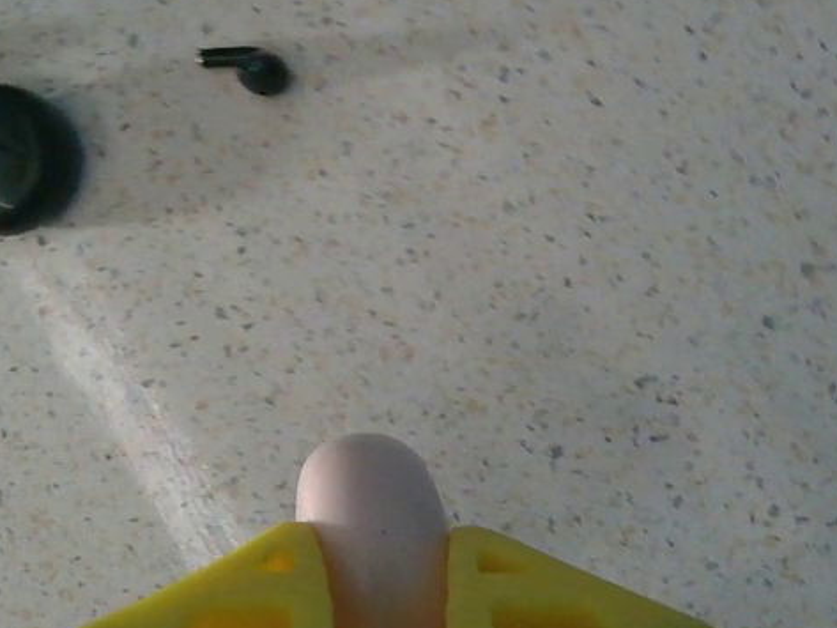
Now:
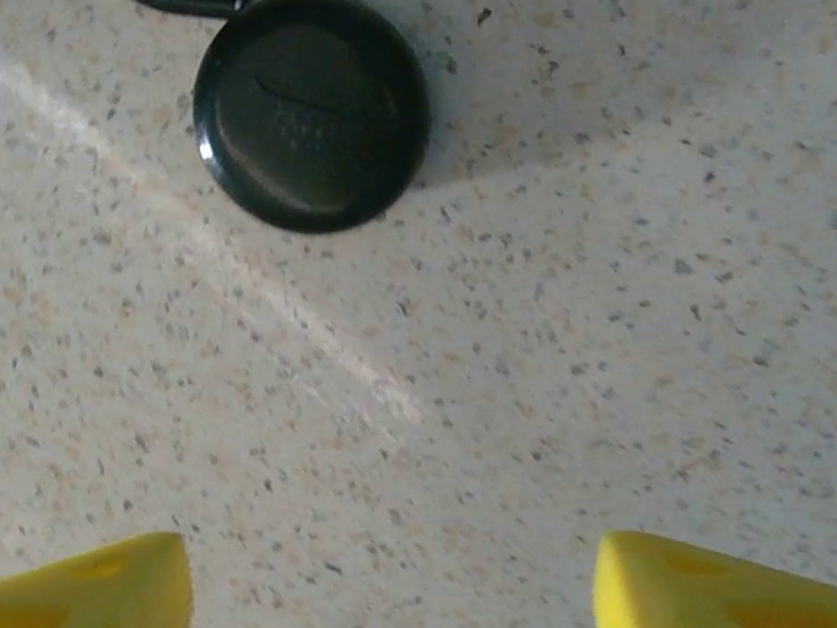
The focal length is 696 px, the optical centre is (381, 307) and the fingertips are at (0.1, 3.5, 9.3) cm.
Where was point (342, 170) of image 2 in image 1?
out of view
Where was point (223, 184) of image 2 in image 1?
out of view
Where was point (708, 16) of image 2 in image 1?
[247, 148]
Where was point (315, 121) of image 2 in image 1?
out of view
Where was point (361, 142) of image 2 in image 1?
[12, 169]
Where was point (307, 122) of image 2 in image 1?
out of view
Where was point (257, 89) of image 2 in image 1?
out of view
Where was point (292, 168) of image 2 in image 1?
out of view
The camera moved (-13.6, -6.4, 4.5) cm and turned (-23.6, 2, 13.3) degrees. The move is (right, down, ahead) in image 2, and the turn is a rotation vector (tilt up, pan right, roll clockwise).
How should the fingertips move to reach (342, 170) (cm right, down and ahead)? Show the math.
Match in image 1: out of view, so can't triangulate
Estimated depth ≈ 14.0 cm
Right of the camera = (x - centre x) * depth / focal length = (342 - 381) * 14.0 / 696 = -0.8 cm
Down from the camera = (y - centre y) * depth / focal length = (170 - 307) * 14.0 / 696 = -2.8 cm
From the fingertips = (right, down, depth) - fingertips = (-0.8, -2.8, 14.0) - (0.1, 3.5, 9.3) = (-0.9, -6.3, 4.7) cm
Between the fingers? no
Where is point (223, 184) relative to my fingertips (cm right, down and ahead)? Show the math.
Match in image 1: out of view, so can't triangulate
Estimated depth ≈ 14.5 cm
Right of the camera = (x - centre x) * depth / focal length = (223 - 381) * 14.5 / 696 = -3.3 cm
Down from the camera = (y - centre y) * depth / focal length = (184 - 307) * 14.5 / 696 = -2.6 cm
From the fingertips = (right, down, depth) - fingertips = (-3.3, -2.6, 14.5) - (0.1, 3.5, 9.3) = (-3.4, -6.1, 5.2) cm
Between the fingers? no
